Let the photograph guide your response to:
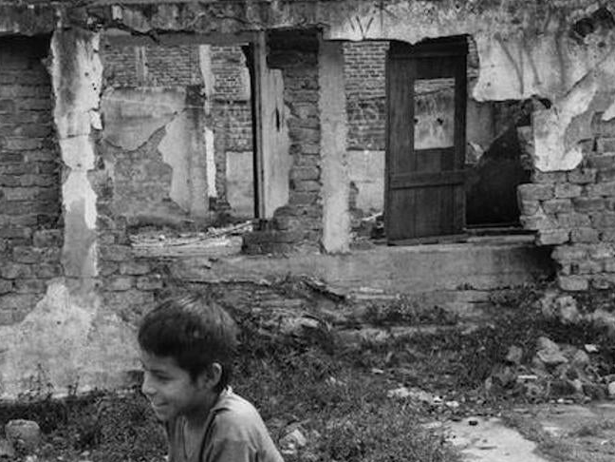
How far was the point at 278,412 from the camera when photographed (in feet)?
24.8

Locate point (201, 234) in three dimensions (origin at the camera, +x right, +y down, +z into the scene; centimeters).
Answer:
(-163, 5, 1634)

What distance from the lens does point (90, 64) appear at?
859 centimetres

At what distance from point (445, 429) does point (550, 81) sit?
137 inches

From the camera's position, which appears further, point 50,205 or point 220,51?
point 220,51

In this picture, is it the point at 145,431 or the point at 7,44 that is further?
the point at 7,44

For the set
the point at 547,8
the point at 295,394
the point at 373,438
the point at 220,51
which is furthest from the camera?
the point at 220,51

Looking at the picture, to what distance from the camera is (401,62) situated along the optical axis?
36.1ft

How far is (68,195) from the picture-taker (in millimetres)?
8561

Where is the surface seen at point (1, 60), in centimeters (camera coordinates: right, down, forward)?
(-255, -142, 876)

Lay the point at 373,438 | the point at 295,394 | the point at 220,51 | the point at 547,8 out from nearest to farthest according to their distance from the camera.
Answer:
the point at 373,438 < the point at 295,394 < the point at 547,8 < the point at 220,51

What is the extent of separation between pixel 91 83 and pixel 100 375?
7.79ft

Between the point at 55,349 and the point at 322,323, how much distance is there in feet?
7.20

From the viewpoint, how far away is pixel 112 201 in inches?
338

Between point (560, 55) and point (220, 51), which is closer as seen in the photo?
point (560, 55)

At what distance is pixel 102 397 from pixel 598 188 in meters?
4.57

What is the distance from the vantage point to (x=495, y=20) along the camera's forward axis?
9.21 m

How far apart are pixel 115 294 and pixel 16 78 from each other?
200 cm

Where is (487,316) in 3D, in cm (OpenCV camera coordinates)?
(154, 73, 931)

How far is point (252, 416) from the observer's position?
248 centimetres

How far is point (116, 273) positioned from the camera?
28.2 feet

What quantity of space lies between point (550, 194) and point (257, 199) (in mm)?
3134

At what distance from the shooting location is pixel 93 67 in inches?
339
